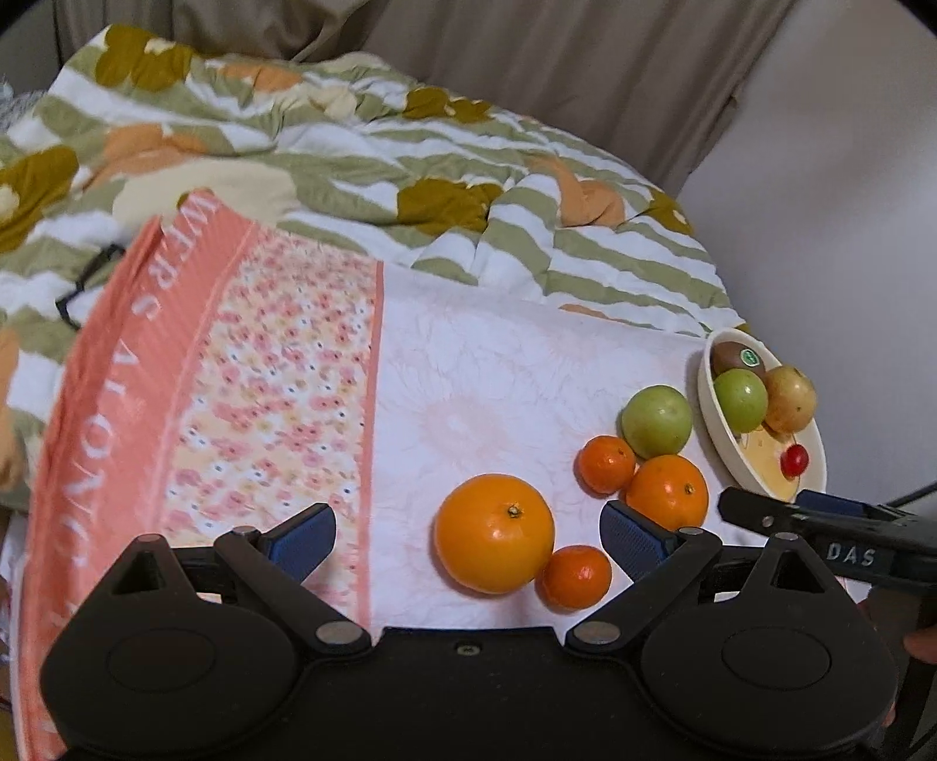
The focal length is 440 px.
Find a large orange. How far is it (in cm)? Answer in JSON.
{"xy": [492, 532], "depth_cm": 18.8}
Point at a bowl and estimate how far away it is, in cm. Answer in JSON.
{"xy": [814, 476], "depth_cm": 34.3}
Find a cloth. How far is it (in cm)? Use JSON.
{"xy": [294, 371], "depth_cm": 24.2}
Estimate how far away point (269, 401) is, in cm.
22.7
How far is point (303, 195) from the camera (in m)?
0.556
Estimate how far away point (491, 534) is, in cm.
18.8
